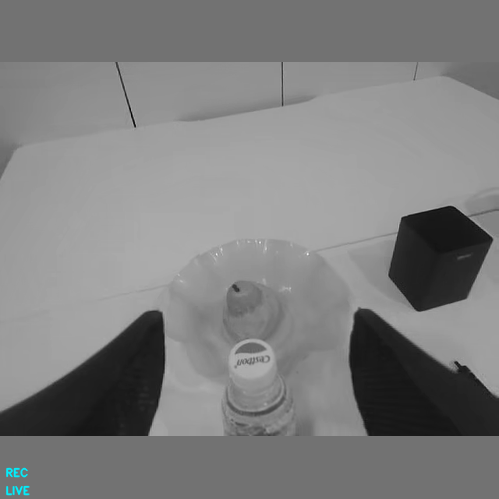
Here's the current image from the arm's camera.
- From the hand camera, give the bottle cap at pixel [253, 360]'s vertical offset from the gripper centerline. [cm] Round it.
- down: 9 centimeters
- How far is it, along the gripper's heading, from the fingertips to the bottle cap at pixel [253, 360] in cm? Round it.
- 11 centimeters
